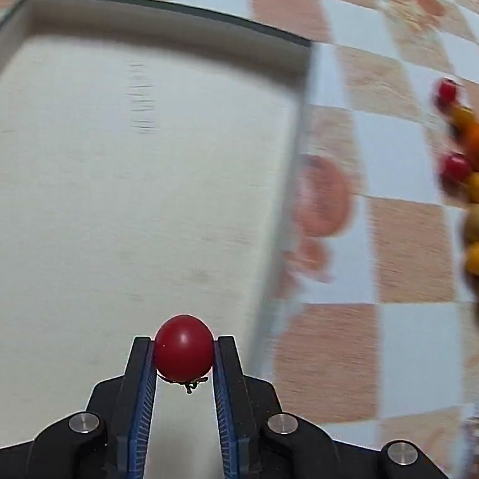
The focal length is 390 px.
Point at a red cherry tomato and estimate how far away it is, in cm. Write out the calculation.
Location: (183, 348)
Endpoints: (167, 382), (200, 319)
Size in pixels = √((200 - 167)² + (382 - 319)²) = 71 px
True size ≈ 2.2 cm
Distance = focal length · true size / size in pixels = 390 · 2.2 / 71 = 12.1 cm
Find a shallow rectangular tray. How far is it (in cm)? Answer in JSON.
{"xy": [68, 209], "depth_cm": 21.1}
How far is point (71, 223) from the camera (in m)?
0.208
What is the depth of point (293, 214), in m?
0.215
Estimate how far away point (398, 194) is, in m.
0.224
